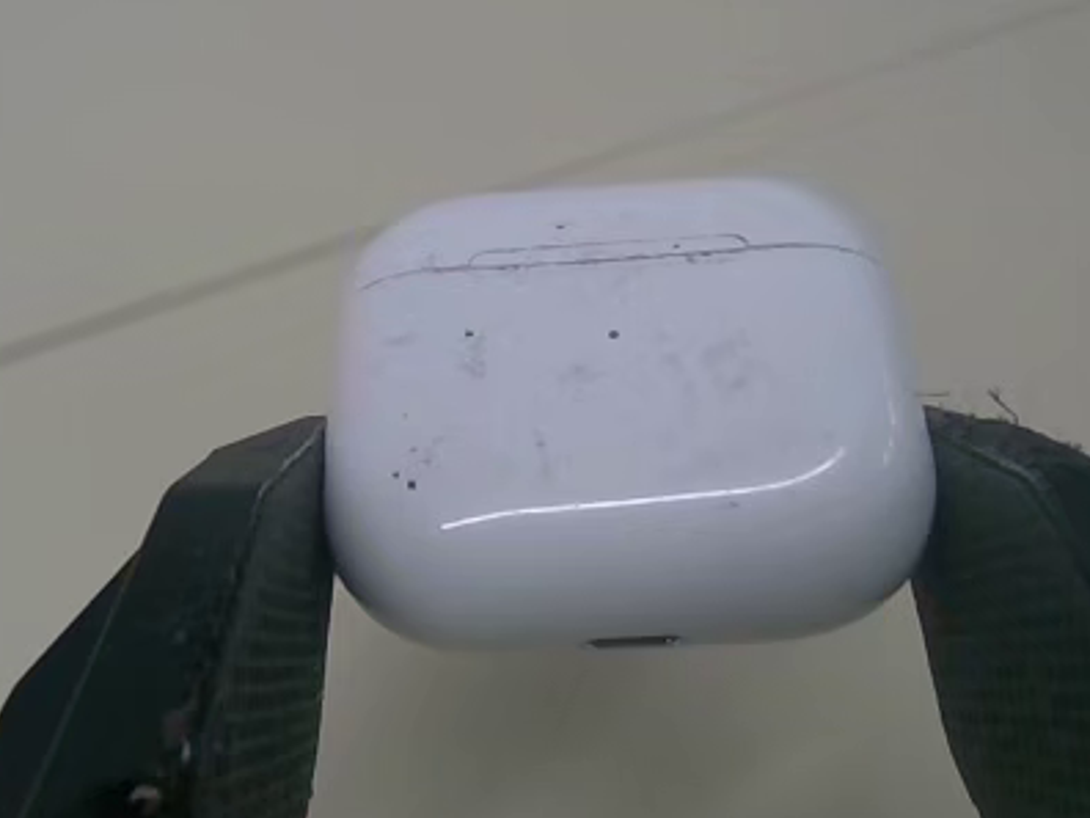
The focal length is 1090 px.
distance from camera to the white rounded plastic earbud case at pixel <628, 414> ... 8.5 centimetres.
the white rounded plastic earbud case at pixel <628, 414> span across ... 4.8 centimetres.
